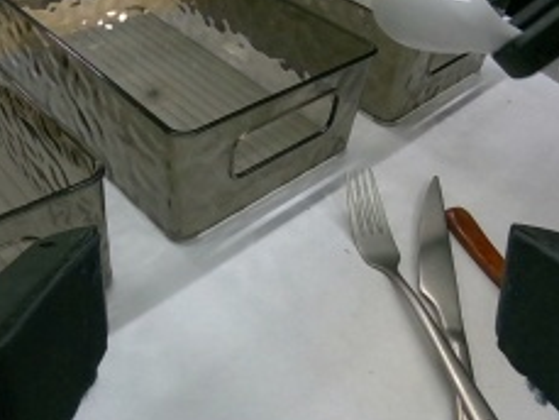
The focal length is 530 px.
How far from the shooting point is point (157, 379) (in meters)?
0.236

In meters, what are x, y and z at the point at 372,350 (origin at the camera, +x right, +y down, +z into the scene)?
(0.046, 0.069, 0.263)

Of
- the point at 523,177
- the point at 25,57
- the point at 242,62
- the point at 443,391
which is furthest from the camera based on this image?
the point at 242,62

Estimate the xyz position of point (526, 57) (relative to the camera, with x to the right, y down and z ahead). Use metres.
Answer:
(0.123, -0.076, 0.270)

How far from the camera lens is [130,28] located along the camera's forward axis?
452mm

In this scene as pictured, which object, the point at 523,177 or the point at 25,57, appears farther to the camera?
the point at 523,177

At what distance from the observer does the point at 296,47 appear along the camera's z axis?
36.7 cm

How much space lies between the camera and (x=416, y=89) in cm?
39.5

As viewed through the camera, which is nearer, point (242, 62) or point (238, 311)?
point (238, 311)

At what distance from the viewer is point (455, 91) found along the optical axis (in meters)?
0.448

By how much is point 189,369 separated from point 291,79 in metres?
0.226

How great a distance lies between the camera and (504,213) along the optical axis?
348 millimetres

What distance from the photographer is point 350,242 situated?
1.023 feet

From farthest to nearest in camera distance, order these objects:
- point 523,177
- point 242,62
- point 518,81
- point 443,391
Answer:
point 518,81
point 242,62
point 523,177
point 443,391

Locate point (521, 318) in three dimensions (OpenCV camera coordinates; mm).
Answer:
(40, 18, 89)

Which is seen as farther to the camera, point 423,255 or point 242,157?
point 242,157

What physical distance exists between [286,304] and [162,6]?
31.2 centimetres

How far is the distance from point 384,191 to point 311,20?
12.1cm

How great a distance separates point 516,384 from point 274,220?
15.3 centimetres

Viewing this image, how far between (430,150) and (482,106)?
0.087 m

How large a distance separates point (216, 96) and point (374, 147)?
12.3cm

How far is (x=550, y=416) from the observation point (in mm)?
250

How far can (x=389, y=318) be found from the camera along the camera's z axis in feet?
0.910
